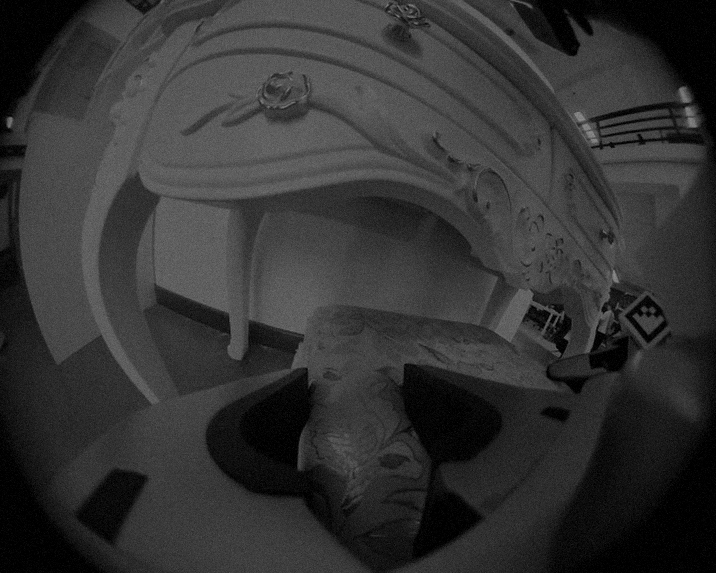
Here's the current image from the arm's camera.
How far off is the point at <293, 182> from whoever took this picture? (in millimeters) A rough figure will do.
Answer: 74
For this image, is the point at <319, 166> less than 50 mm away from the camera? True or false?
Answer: false
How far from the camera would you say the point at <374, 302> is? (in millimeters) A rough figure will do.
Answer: 614
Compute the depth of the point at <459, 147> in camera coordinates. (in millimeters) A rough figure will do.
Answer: 79
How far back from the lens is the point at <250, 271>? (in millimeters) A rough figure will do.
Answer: 449
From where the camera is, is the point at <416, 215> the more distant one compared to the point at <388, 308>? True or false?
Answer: false
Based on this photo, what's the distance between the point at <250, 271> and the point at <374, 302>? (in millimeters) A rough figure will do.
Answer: 424
